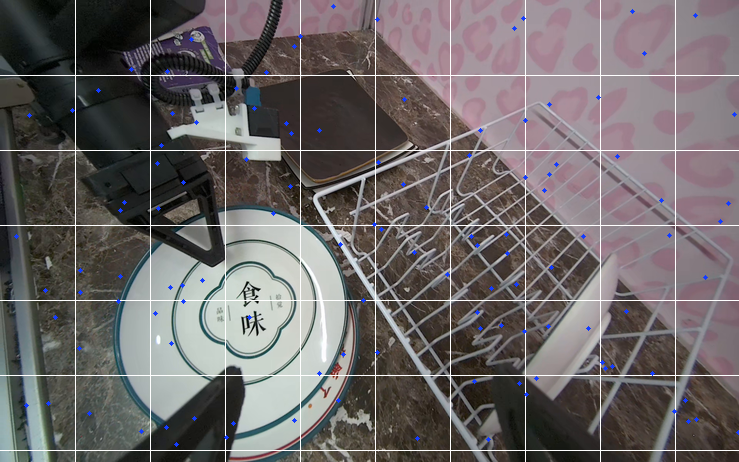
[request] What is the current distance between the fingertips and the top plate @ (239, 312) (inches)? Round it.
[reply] 9 inches.
